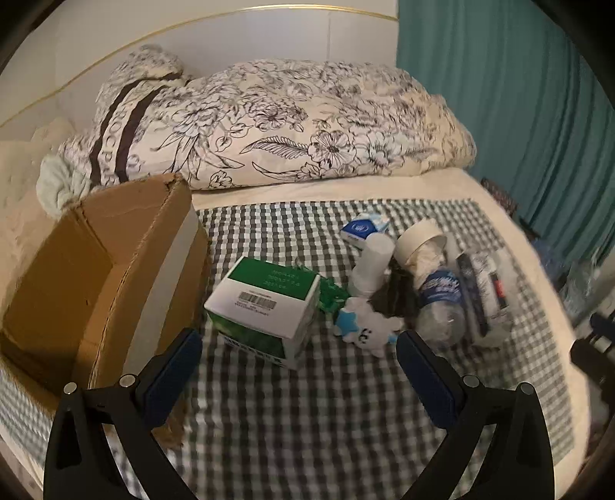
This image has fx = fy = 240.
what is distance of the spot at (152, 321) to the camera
16.1 centimetres
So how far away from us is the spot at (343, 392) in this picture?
21.8 centimetres
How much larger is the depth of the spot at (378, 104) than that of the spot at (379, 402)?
27.5 centimetres
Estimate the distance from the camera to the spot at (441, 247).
31.0 centimetres
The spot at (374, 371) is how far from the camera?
23.2 centimetres
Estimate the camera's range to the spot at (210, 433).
18.7 centimetres
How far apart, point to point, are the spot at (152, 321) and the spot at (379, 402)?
22.9 centimetres
